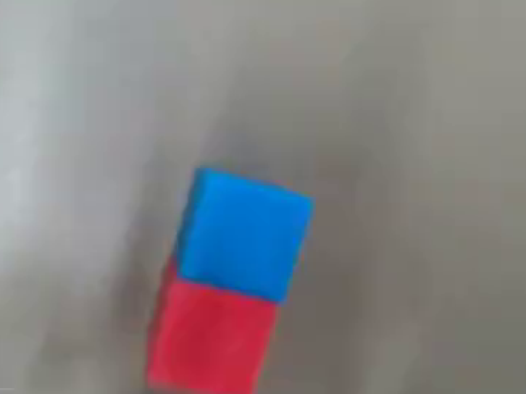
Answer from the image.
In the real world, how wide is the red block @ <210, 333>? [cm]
Approximately 3.7 centimeters
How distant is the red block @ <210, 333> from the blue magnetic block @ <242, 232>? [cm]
Approximately 3.3 centimeters
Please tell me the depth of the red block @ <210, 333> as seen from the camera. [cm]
Approximately 17.6 centimeters
